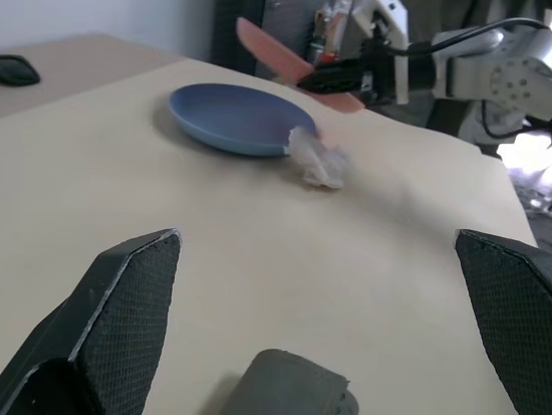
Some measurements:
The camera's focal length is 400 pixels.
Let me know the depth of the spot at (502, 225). 17.4 in
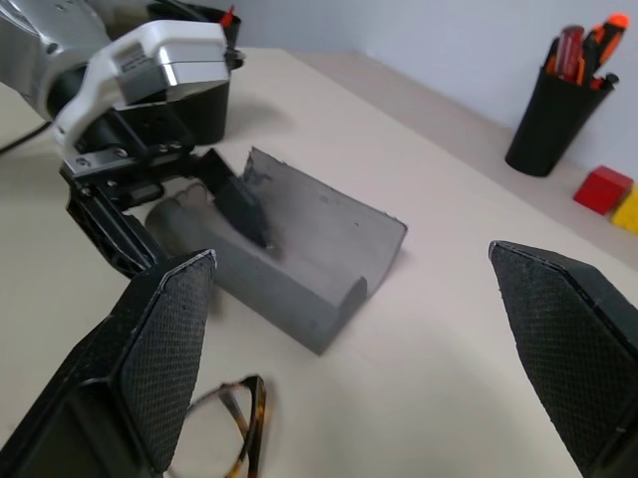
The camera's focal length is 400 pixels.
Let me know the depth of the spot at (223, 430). 7.2 in
